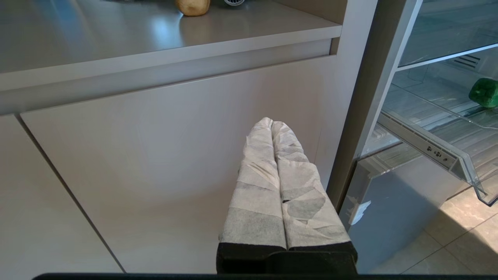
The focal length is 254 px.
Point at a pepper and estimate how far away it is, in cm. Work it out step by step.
Pixel: (484, 93)
Opposite edges: (483, 77), (483, 107)
Size in pixels = 107 - 77 = 30 px
True size ≈ 8.6 cm
Depth = focal length · true size / size in pixels = 254 · 8.6 / 30 = 72.8 cm
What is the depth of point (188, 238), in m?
0.522
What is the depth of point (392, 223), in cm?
85.7
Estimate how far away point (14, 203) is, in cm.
33.1
